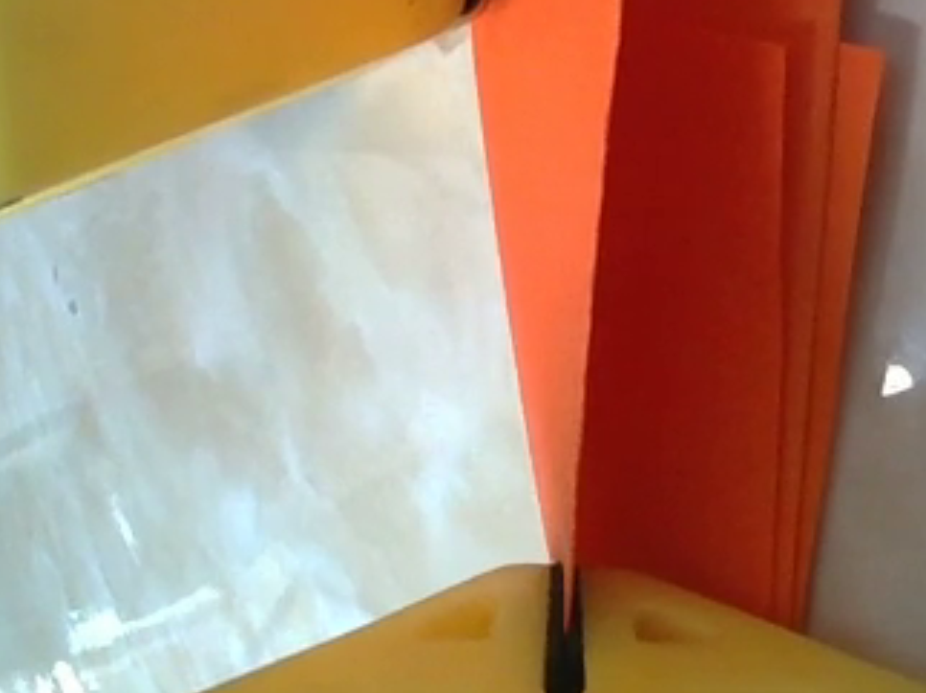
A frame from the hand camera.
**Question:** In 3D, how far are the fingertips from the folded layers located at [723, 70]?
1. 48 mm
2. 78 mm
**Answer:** 1. 48 mm

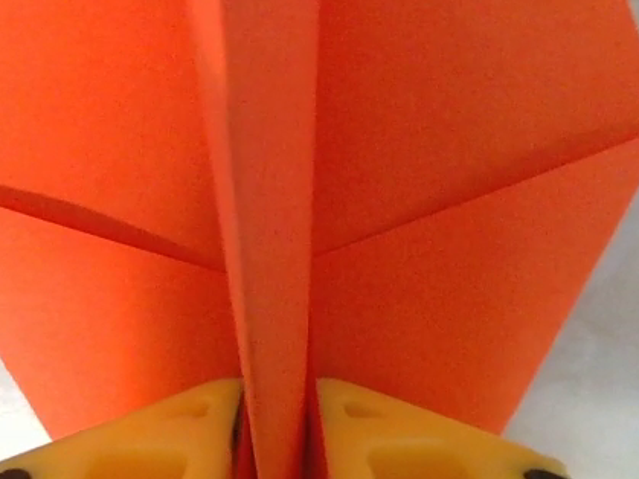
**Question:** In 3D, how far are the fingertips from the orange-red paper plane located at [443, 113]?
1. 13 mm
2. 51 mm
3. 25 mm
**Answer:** 2. 51 mm

